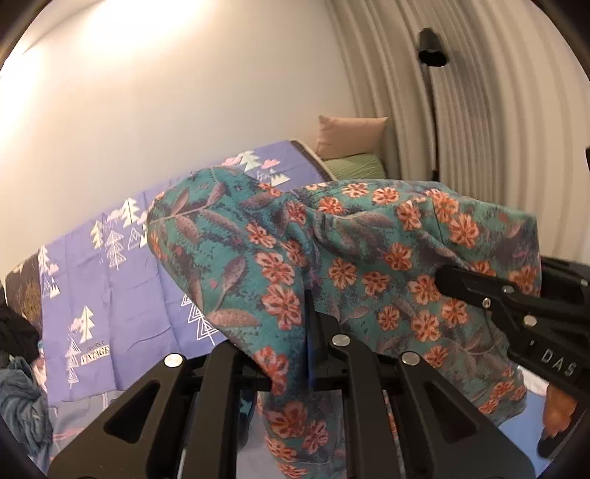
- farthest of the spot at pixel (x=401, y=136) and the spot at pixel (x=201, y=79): the spot at pixel (x=401, y=136)
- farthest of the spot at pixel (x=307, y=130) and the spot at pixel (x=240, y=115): the spot at pixel (x=307, y=130)
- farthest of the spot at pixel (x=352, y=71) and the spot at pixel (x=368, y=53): the spot at pixel (x=352, y=71)
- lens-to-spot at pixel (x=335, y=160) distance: 1.053 meters
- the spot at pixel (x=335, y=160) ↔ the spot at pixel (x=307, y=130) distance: 0.264 meters
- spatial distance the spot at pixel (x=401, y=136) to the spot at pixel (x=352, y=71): 0.532 meters
